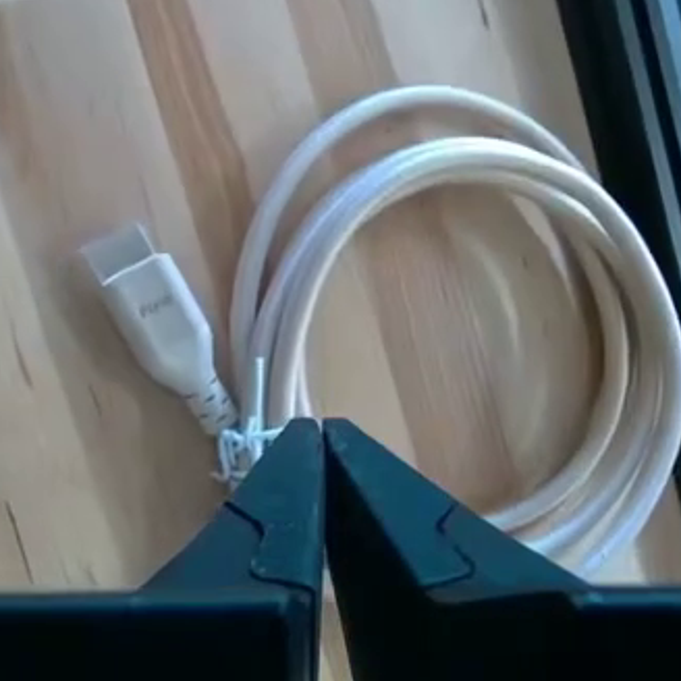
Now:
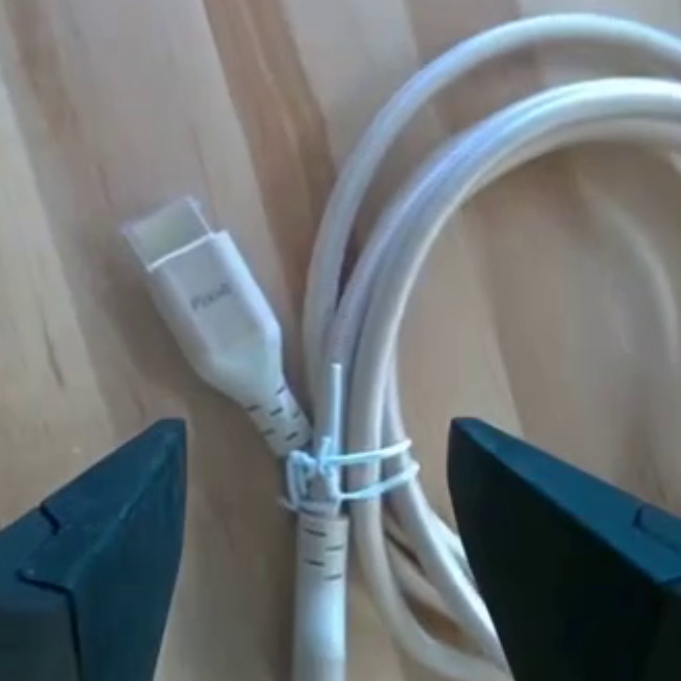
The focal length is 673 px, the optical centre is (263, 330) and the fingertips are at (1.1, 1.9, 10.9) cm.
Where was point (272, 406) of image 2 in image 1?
[206, 394]
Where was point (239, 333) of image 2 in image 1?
[179, 335]
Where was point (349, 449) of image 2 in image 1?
[270, 426]
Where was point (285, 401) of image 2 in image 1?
[216, 390]
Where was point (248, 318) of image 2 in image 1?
[186, 323]
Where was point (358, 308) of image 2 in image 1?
[274, 315]
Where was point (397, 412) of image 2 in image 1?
[306, 395]
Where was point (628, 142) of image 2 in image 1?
[477, 185]
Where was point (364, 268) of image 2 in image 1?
[278, 283]
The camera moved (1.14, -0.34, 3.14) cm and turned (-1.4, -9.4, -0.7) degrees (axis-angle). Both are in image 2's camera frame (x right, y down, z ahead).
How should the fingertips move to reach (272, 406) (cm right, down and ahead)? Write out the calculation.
Match in image 1: (206, 394)
Lens distortion: small
Corrected for the turn = (206, 394) rotated by (1.4, 9.4, 0.7) degrees = (316, 377)
Parallax in x = 316 − 272 = 44 px
Pixels from centre = 316 − 263 = 53 px
Depth = (focal length × move right − pixels from centre × move ahead) / parallax = (673 × 1.14 − 53 × 3.14) / 44 = (767.22 − 166.42) / 44 = 600.8 / 44 = 13.7 cm
Right of the camera = (x − centre x) × depth / focal length = (272 − 263) × 13.7 / 673 = 0.2 cm
Down from the camera = (y − centre y) × depth / focal length = (406 − 330) × 13.7 / 673 = 1.5 cm
From the fingertips = (right, down, depth) − fingertips = (0.2, 1.5, 13.7) − (1.1, 1.9, 10.9) = (-0.9, -0.4, 2.8) cm
Between the fingers? no
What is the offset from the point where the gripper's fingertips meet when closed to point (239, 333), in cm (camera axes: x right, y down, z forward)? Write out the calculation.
Match in image 1: (179, 335)
Lens distortion: small
Corrected for the turn = (179, 335) rotated by (1.4, 9.4, 0.7) degrees = (290, 318)
Parallax in x = 290 − 239 = 51 px
Pixels from centre = 290 − 263 = 27 px
Depth = (focal length × move right − pixels from centre × move ahead) / parallax = (673 × 1.14 − 27 × 3.14) / 51 = (767.22 − 84.78) / 51 = 682.44 / 51 = 13.4 cm
Right of the camera = (x − centre x) × depth / focal length = (239 − 263) × 13.4 / 673 = -0.5 cm
Down from the camera = (y − centre y) × depth / focal length = (333 − 330) × 13.4 / 673 = 0.1 cm
From the fingertips = (right, down, depth) − fingertips = (-0.5, 0.1, 13.4) − (1.1, 1.9, 10.9) = (-1.6, -1.8, 2.5) cm
Between the fingers? no
